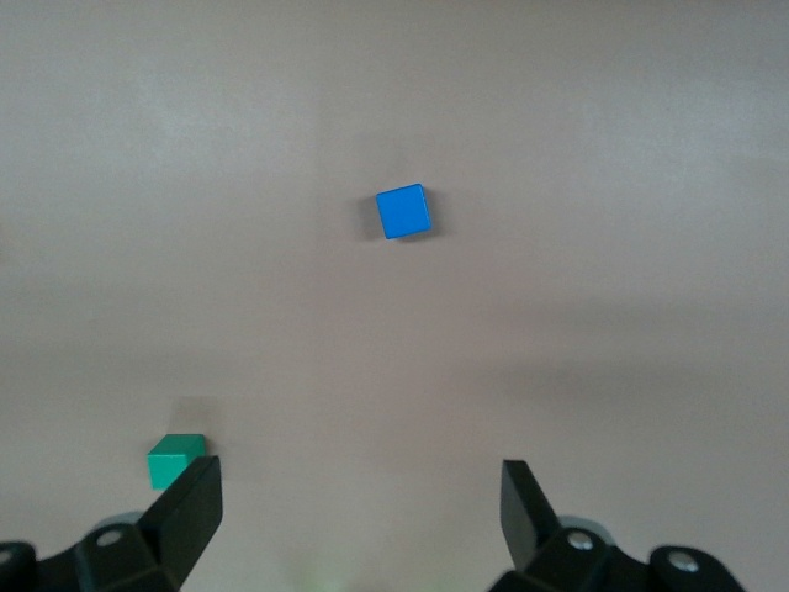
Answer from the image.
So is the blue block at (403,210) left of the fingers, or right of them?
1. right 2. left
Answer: 1. right
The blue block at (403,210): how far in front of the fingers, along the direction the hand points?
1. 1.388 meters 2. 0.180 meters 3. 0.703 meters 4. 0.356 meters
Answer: 4. 0.356 meters
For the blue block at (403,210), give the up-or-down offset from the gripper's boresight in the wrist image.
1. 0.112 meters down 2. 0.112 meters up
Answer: 2. 0.112 meters up
